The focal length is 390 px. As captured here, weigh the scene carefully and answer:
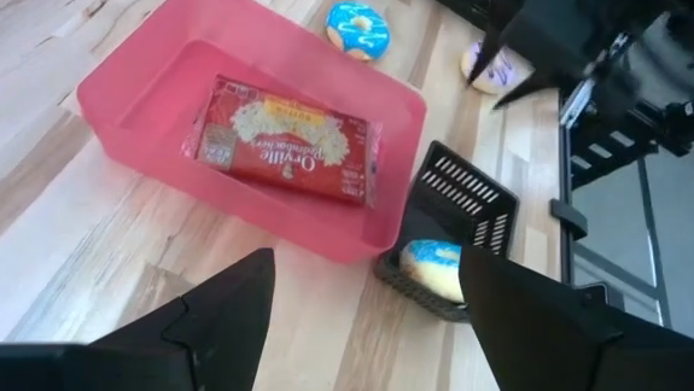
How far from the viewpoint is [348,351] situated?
12.71 inches

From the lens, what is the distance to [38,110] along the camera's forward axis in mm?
307

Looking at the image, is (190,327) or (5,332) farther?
(5,332)

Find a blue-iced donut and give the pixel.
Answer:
[433,264]

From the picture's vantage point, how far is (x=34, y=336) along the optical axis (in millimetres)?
244

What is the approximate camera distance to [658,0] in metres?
0.268

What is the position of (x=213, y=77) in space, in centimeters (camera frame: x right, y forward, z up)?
(-13.5, 38.8, 11.8)

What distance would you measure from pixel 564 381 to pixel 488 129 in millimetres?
509

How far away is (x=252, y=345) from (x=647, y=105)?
871 millimetres

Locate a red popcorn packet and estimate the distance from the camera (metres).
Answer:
(286, 144), 0.368 metres

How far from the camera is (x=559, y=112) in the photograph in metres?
0.633

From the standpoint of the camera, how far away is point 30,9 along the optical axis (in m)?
0.343

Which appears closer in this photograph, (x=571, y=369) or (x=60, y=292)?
(x=571, y=369)

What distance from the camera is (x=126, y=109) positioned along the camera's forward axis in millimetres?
327

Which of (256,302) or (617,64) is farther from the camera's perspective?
(617,64)

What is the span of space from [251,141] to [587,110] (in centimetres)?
62.8

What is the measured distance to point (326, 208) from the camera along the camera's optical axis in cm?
37.2

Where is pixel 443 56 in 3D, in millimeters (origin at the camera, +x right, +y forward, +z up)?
(140, 571, 203)
